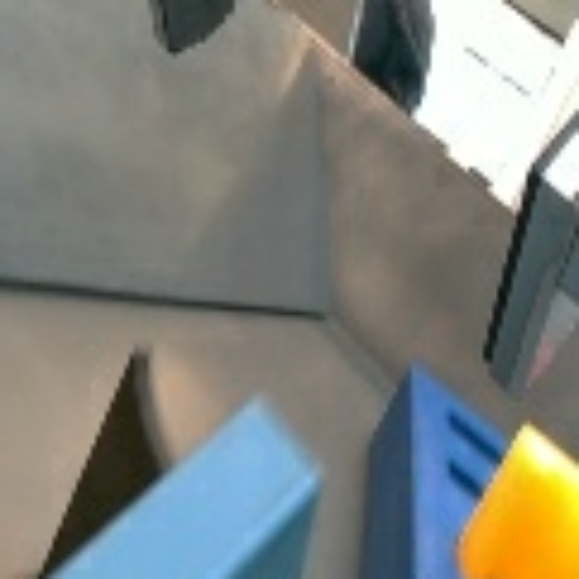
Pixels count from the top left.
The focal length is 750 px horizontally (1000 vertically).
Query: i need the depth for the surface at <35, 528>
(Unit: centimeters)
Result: 26.8cm.
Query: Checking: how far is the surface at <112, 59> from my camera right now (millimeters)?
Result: 462mm.
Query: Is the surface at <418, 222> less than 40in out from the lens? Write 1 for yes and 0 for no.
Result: 1
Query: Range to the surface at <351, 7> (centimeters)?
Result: 146.1cm.
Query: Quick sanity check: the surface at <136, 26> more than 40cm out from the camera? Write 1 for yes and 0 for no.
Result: 1
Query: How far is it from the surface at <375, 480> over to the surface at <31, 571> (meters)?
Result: 0.238m.
